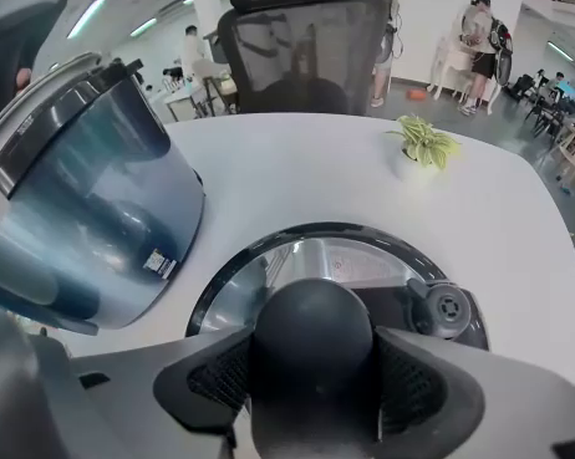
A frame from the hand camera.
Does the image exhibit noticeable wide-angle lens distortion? Yes, the image shows noticeable wide-angle distortion, with the scene bending towards the edges.
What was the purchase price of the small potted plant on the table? Cannot be determined from the photo.
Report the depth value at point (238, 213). About 233 millimetres.
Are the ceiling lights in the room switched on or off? The ceiling lights are switched on.
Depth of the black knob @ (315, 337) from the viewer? Depth: 72 millimetres.
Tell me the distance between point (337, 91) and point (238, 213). It's about 536 millimetres.
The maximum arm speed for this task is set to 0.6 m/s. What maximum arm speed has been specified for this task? The specified maximum arm speed is 0.6 m/s.
